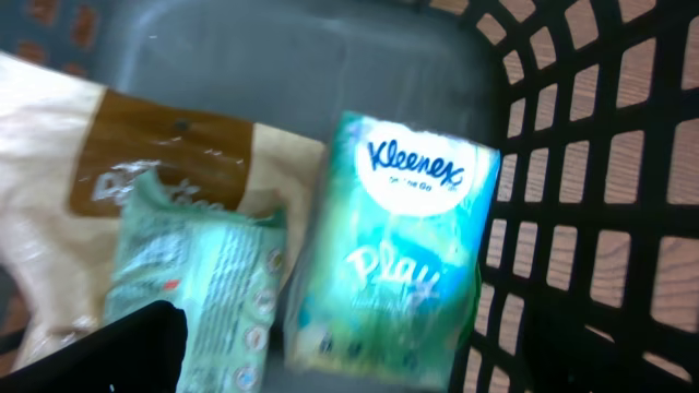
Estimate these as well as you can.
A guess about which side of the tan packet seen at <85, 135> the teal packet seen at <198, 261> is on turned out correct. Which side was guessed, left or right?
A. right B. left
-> A.
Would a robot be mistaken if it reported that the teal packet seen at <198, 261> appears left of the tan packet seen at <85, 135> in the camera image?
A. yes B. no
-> A.
